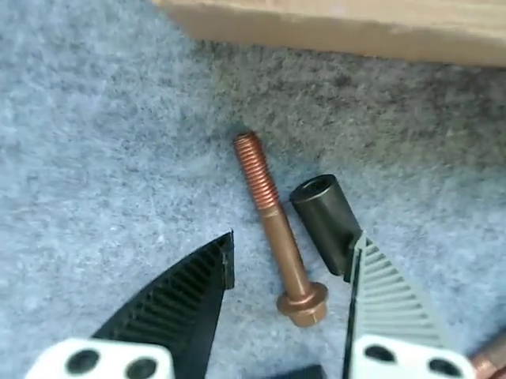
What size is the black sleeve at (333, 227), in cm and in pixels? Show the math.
Actual size ~ 3.0 cm
Endpoints: (307, 180), (351, 258)
Apparent size = sqrt((351 - 307)**2 + (258 - 180)**2) = 90 px
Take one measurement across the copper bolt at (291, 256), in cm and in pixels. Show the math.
Actual size ~ 6.8 cm
Endpoints: (259, 139), (310, 325)
Apparent size = sqrt((310 - 259)**2 + (325 - 139)**2) = 193 px
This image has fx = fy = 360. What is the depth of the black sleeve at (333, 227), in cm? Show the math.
Distance from the camera = focal length * actual size / apparent size = 360 * 3.0 / 90 = 12.0 cm
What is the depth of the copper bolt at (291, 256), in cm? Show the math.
Distance from the camera = focal length * actual size / apparent size = 360 * 6.8 / 193 = 12.7 cm
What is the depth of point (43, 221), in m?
0.128
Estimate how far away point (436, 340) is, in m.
0.078
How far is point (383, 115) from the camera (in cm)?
11.8
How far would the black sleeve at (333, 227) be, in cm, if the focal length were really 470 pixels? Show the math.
Distance from the camera = focal length * actual size / apparent size = 470 * 3.0 / 90 = 15.7 cm
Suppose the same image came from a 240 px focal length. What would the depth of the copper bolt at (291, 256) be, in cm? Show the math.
Distance from the camera = focal length * actual size / apparent size = 240 * 6.8 / 193 = 8.5 cm
